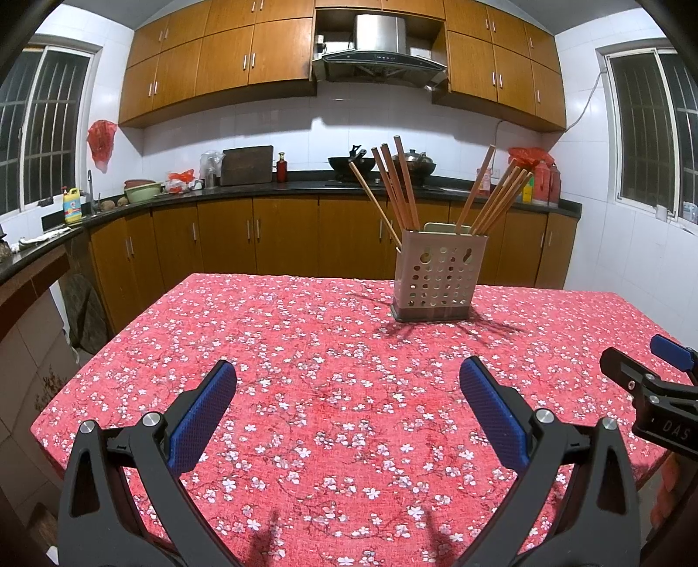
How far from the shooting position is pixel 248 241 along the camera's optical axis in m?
1.506

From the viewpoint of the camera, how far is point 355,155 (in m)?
1.465

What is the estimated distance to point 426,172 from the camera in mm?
1599

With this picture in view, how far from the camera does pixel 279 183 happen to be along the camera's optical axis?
1727mm

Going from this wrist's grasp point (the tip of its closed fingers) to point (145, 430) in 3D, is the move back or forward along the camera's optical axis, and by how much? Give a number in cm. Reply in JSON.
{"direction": "back", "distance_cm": 7.6}

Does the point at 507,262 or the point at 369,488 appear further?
the point at 507,262

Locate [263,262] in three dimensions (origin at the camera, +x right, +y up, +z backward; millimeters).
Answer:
(-509, 123, -1561)

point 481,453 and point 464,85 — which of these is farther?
point 464,85

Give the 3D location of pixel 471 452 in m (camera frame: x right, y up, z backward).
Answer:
(0.113, -0.154, -0.191)

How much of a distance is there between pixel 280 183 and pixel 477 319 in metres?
1.657

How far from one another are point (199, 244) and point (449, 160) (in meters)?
1.921

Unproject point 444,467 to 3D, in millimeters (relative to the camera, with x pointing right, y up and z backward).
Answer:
(82, -158, -180)

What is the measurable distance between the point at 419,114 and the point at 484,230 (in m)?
1.871

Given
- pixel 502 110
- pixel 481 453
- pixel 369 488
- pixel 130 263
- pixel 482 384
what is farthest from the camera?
pixel 502 110

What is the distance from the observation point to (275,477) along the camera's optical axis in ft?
0.556

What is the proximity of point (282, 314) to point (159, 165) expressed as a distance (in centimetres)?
234.9

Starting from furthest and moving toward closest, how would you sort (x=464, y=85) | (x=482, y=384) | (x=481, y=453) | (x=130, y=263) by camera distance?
(x=464, y=85) > (x=130, y=263) > (x=481, y=453) > (x=482, y=384)

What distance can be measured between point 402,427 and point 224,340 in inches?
10.16

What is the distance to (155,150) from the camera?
1.726m

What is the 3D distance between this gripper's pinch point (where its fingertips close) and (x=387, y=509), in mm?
139

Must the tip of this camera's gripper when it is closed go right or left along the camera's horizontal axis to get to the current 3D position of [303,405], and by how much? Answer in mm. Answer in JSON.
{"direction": "left", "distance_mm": 44}

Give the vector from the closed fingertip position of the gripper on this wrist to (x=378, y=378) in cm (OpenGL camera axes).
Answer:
(3.5, -7.4, -16.3)

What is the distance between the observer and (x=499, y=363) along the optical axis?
0.308m

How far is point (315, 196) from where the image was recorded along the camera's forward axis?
142.2cm

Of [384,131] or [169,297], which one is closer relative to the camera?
[169,297]

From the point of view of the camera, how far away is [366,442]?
8.29 inches

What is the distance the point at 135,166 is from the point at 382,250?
2275 millimetres
